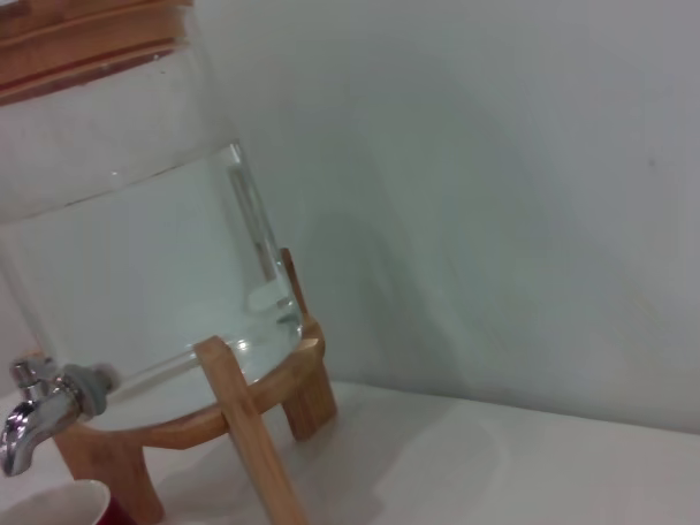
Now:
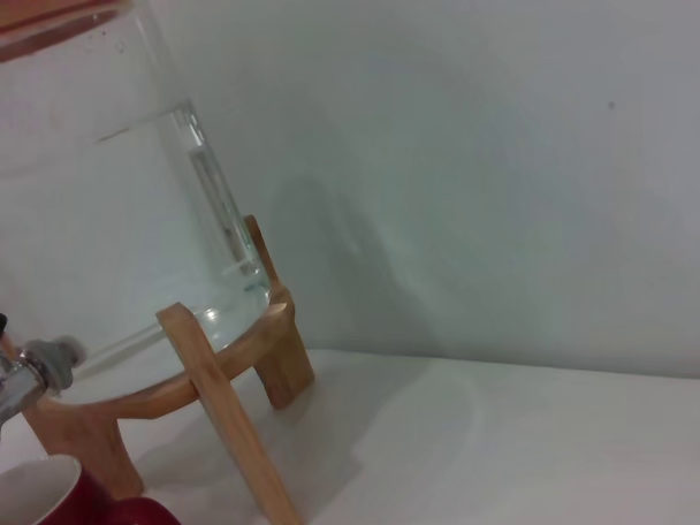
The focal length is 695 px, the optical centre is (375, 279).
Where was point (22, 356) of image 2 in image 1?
[59, 380]
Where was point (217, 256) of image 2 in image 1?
[254, 290]
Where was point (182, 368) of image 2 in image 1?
[214, 400]
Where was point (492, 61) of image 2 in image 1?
[534, 111]
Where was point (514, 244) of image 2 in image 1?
[546, 290]
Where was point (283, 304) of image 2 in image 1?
[315, 339]
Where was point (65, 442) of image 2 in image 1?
[91, 467]
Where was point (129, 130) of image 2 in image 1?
[178, 165]
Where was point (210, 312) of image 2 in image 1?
[242, 343]
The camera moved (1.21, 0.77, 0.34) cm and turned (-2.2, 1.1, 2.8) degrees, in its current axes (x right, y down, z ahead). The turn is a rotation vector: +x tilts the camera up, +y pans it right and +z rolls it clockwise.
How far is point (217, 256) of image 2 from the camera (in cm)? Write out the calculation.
In image 1: (254, 290)
Lens distortion: small
With the camera's turn undone = (254, 290) rotated by (2.2, -1.1, -2.8) degrees = (240, 270)
Disparity in x = 240 - 217 = 23 px
Pixels from centre = 240 - 375 = -135 px
Depth = (focal length * move right - pixels from centre * move ahead) / disparity = (695 * 1.21 - (-135) * 0.34) / 23 = (840.95 - (-45.9)) / 23 = 886.85 / 23 = 38.6 cm
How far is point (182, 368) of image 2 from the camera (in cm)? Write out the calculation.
In image 1: (214, 400)
Lens distortion: small
With the camera's turn undone = (214, 400) rotated by (2.2, -1.1, -2.8) degrees = (206, 381)
Disparity in x = 206 - 182 = 24 px
Pixels from centre = 206 - 375 = -169 px
Depth = (focal length * move right - pixels from centre * move ahead) / disparity = (695 * 1.21 - (-169) * 0.34) / 24 = (840.95 - (-57.46)) / 24 = 898.41 / 24 = 37.4 cm
